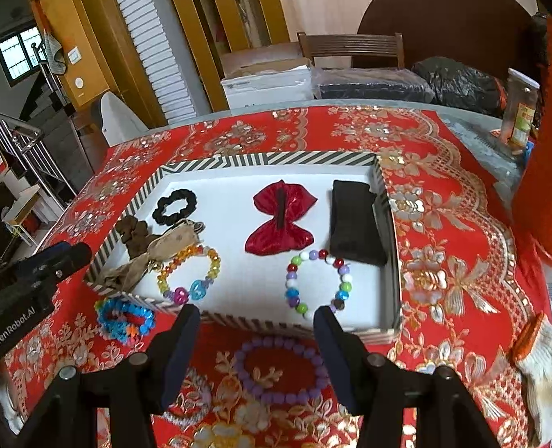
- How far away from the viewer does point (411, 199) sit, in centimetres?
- 28.0 cm.
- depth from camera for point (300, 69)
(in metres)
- 0.571 m.
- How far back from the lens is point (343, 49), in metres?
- The depth is 0.723 m.
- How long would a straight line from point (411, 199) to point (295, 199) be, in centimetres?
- It comes to 14.7 cm.
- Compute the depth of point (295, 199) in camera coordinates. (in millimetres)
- 279 mm or so.
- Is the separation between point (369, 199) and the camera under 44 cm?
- yes
